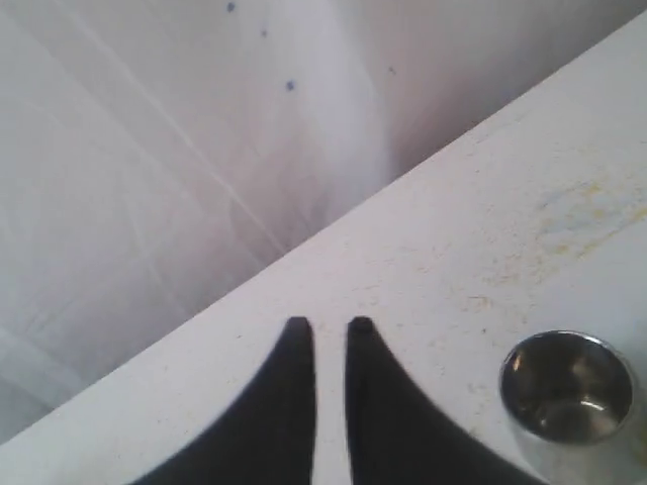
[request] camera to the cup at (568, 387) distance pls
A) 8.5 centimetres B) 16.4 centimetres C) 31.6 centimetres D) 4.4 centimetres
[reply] C)
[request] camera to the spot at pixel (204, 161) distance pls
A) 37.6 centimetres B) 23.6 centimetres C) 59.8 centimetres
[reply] C)
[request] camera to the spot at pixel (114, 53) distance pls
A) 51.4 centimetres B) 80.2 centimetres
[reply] A)
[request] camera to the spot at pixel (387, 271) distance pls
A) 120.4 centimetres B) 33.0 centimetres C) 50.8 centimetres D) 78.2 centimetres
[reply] C)
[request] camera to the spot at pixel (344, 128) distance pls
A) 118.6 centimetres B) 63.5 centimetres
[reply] B)
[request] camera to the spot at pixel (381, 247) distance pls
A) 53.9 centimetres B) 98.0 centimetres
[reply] A)
